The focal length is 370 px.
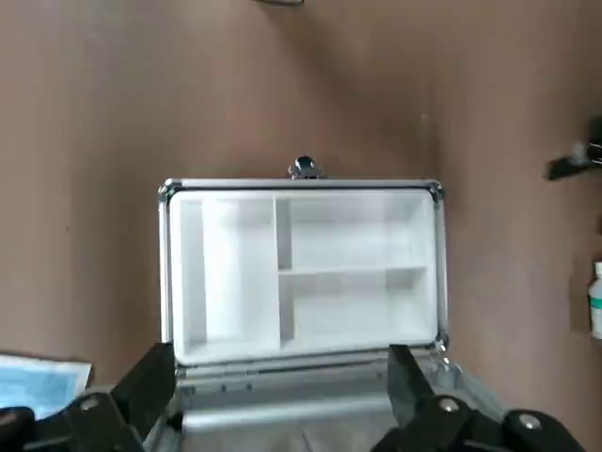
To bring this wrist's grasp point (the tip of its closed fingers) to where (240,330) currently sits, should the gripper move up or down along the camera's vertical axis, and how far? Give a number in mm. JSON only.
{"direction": "down", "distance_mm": 37}

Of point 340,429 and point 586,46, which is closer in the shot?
point 340,429

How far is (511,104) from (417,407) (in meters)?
0.501

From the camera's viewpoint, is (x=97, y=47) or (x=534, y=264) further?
(x=534, y=264)

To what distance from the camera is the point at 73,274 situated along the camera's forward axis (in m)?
0.388

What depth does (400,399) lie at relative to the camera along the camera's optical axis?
118mm

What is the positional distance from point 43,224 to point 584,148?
2.243ft

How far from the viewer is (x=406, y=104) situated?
1.499 ft

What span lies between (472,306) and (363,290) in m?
0.207

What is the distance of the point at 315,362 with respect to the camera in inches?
12.34

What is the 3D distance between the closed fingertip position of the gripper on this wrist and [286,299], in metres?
0.173

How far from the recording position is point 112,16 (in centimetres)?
40.2

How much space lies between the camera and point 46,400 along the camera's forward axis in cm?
37.1

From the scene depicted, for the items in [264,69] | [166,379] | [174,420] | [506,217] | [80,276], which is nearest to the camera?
[166,379]

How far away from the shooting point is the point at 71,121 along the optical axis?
1.285 ft

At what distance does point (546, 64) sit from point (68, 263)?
64.7cm

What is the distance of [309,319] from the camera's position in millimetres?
332

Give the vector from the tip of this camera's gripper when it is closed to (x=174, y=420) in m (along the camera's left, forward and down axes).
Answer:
(0.087, 0.114, 0.090)

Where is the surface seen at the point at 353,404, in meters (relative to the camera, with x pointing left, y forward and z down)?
(-0.042, 0.303, 0.145)

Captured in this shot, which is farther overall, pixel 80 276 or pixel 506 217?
pixel 506 217

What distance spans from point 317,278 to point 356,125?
0.213m

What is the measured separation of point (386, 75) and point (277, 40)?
0.457ft

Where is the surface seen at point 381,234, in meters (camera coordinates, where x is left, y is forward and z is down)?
(-0.074, 0.341, 0.003)

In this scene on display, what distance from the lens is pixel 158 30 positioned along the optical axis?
40.9 cm

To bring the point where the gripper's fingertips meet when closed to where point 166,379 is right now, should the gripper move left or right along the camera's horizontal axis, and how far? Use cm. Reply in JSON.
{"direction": "left", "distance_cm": 4.2}

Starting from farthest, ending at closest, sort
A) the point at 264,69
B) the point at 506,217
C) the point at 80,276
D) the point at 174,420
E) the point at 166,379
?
the point at 506,217 > the point at 264,69 > the point at 80,276 > the point at 174,420 > the point at 166,379

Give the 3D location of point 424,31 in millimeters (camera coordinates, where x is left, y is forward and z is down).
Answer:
(-157, 464, -256)
